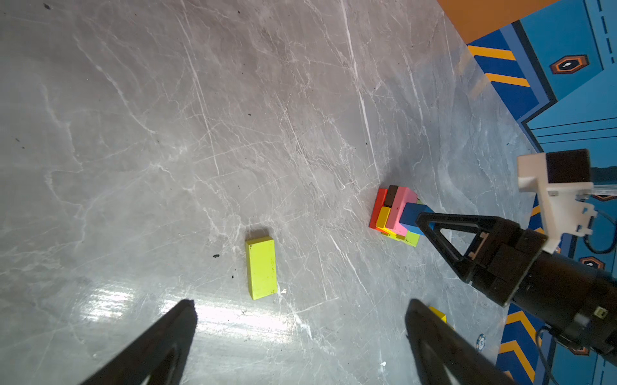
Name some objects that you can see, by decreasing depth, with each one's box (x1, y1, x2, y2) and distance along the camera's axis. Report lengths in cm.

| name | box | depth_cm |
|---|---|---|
| red block | [369, 188, 388, 230] | 33.1 |
| yellow block | [376, 206, 396, 239] | 31.6 |
| pink block | [386, 186, 418, 236] | 30.2 |
| yellow block | [245, 236, 277, 300] | 24.4 |

